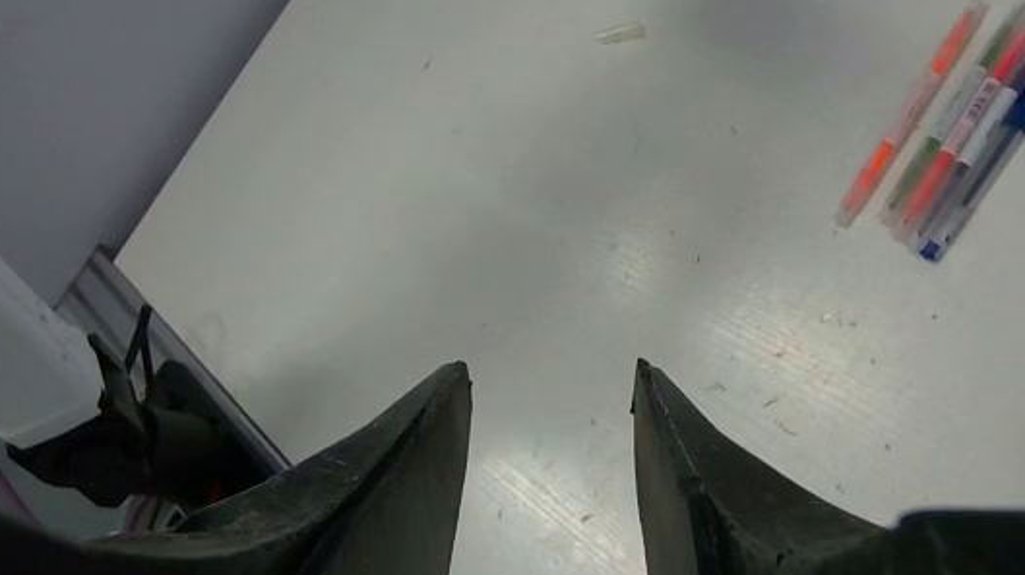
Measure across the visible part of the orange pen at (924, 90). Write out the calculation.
Real size ≈ 15.4 cm
Endpoints: (839, 225), (982, 1)
Size in pixels = √((982 - 839)² + (225 - 1)²) = 266 px
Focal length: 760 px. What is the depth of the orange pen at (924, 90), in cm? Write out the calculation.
Distance = focal length × real size / size in pixels = 760 × 15.4 / 266 = 44.0 cm
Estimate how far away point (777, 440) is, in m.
0.408
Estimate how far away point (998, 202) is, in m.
0.397
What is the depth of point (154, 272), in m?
0.700
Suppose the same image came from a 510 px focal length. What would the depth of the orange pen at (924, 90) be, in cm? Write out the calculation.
Distance = focal length × real size / size in pixels = 510 × 15.4 / 266 = 29.5 cm
